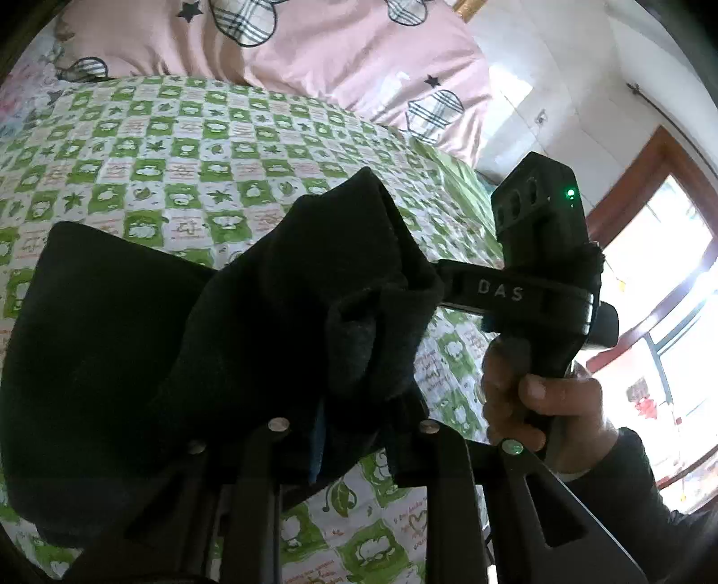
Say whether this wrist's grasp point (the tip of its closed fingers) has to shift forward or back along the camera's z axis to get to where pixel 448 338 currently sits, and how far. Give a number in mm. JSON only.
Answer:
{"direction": "forward", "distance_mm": 127}

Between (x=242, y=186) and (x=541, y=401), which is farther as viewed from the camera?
(x=242, y=186)

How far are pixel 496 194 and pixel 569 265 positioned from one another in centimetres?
10.1

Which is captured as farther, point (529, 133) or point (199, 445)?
point (529, 133)

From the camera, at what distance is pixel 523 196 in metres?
0.15

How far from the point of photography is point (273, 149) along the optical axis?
0.33m

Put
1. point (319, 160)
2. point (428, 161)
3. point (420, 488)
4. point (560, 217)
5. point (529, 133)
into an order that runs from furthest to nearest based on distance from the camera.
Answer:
point (529, 133) → point (428, 161) → point (319, 160) → point (420, 488) → point (560, 217)

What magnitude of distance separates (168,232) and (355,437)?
0.21 meters

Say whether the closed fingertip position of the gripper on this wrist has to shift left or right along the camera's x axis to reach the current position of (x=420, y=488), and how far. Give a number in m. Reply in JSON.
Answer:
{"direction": "right", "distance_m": 0.048}

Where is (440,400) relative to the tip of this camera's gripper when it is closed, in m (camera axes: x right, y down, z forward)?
(0.073, 0.047, 0.080)

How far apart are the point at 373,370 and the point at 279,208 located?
9.02 inches

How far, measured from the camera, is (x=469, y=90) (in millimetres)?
579

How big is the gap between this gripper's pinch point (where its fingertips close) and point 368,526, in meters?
0.11

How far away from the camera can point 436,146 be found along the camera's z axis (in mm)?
685

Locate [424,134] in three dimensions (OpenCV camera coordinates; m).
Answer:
(0.197, -0.461, 0.642)

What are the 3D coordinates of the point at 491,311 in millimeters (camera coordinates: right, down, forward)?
(63, 4, 115)

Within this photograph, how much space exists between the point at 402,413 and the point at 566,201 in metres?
0.14

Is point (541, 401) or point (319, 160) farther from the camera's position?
point (319, 160)

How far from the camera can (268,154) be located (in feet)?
1.06

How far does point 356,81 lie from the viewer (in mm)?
461

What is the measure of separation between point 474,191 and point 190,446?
0.77 metres

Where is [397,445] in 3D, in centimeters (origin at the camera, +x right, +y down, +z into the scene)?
(1.4, 4.4, 7.5)

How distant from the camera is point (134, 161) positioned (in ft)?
0.66

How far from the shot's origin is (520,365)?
139 millimetres

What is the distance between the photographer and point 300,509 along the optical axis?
0.13 m

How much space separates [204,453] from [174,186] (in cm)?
25.9

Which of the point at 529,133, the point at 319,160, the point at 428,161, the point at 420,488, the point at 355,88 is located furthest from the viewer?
the point at 529,133
